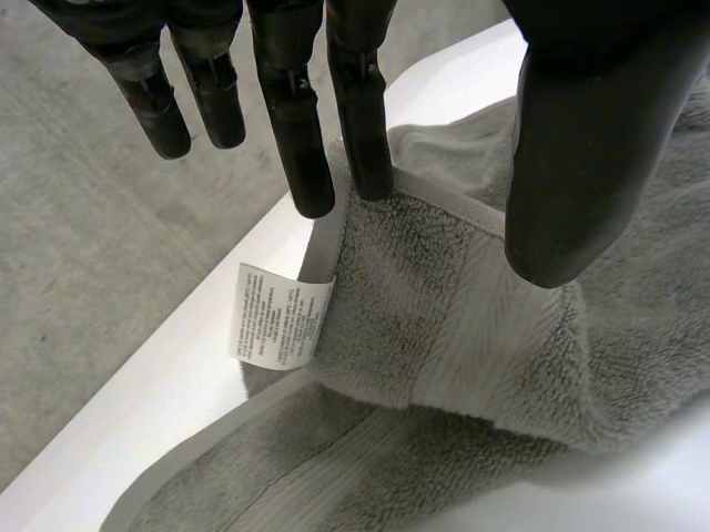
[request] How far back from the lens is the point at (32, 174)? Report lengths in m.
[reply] 0.556 m
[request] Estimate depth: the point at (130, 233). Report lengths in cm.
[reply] 62.9 cm
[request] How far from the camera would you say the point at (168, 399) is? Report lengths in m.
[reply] 0.443 m
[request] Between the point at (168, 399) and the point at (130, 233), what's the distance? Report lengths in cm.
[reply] 29.6 cm
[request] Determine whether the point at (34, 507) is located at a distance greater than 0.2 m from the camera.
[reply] yes
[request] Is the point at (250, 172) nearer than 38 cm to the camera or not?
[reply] no
